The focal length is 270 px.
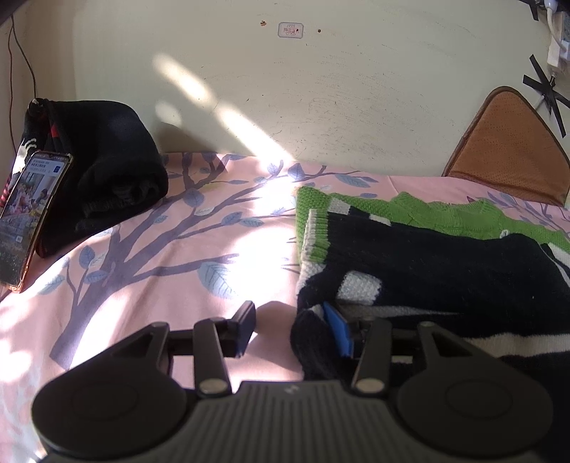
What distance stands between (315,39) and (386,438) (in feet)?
1.319

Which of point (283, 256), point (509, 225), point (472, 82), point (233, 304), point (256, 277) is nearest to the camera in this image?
point (233, 304)

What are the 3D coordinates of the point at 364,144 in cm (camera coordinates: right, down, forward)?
(11.1, -15.5, 37.7)

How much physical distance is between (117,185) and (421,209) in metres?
0.340

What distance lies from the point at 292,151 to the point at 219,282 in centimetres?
26.9

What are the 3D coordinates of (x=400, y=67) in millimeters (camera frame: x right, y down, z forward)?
(158, -257, 297)

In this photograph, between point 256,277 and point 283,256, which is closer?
point 256,277

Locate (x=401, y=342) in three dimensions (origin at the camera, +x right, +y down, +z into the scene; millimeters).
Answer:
(40, 35, 87)

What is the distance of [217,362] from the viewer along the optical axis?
7.3 cm

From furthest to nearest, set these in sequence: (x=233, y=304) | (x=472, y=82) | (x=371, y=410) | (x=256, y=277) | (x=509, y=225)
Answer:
(x=472, y=82), (x=509, y=225), (x=256, y=277), (x=233, y=304), (x=371, y=410)

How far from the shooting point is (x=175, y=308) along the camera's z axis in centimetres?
16.5

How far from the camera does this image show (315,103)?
34.2cm

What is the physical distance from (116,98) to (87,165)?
19.1 cm

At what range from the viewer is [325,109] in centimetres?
34.8

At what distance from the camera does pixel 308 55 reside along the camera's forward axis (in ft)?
0.978

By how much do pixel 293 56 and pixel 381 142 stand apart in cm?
18.6

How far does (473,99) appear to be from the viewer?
1.007 feet

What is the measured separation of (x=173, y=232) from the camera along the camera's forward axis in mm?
237

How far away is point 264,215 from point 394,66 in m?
0.288

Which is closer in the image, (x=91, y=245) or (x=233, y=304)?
(x=233, y=304)

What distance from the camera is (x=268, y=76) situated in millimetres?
318

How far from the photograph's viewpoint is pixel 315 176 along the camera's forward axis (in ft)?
1.196

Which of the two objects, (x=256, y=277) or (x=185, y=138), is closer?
(x=256, y=277)
